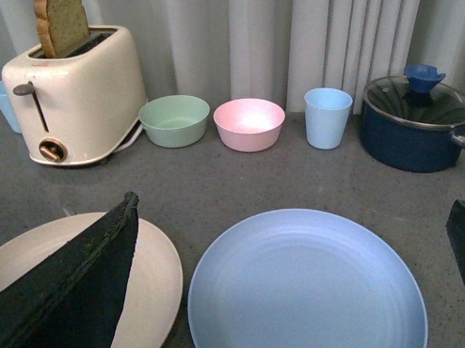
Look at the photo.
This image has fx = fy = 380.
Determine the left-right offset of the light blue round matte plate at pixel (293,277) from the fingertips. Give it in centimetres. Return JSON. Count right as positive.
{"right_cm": 2.8}

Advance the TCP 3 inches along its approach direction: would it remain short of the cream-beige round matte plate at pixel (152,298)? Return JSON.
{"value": true}

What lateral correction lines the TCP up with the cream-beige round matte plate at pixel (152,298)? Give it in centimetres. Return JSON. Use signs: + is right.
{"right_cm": -11.5}

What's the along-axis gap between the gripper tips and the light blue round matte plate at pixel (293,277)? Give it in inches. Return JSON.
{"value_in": 7.5}

